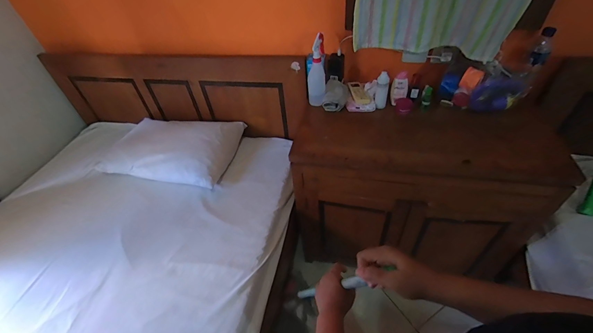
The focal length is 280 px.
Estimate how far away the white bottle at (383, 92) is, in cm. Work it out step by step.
Endpoints: (384, 71), (378, 109)
True span ~ 13.5 cm
Apparent span = sqrt((384 - 378)**2 + (109 - 71)**2) = 38 px
Distance from the camera = focal length * true span / apparent span = 280 * 13.5 / 38 = 99.5 cm
